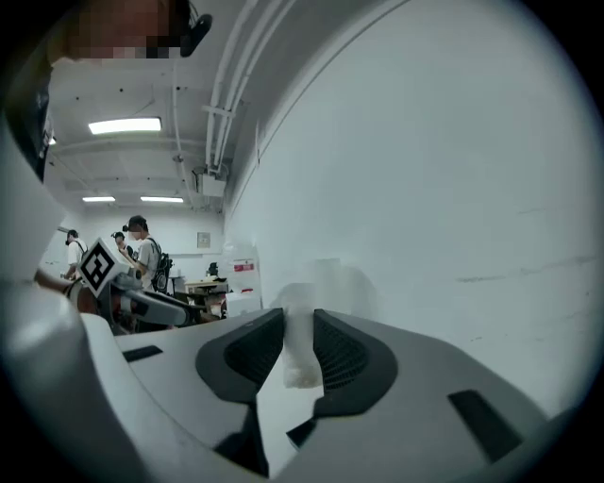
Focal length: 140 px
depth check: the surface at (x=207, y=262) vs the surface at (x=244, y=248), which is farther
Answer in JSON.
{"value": "surface at (x=207, y=262)"}
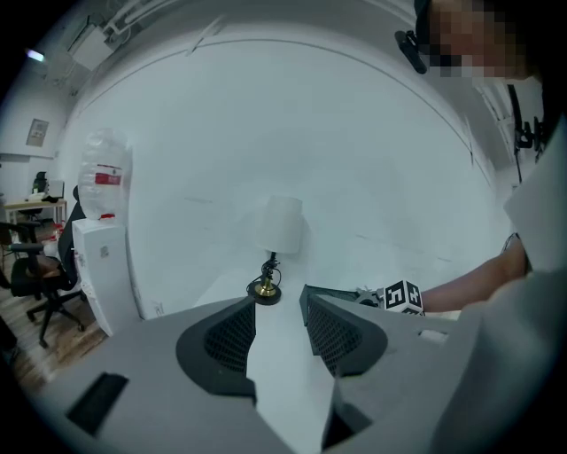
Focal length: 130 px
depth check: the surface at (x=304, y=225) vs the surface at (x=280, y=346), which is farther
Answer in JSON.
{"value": "surface at (x=304, y=225)"}
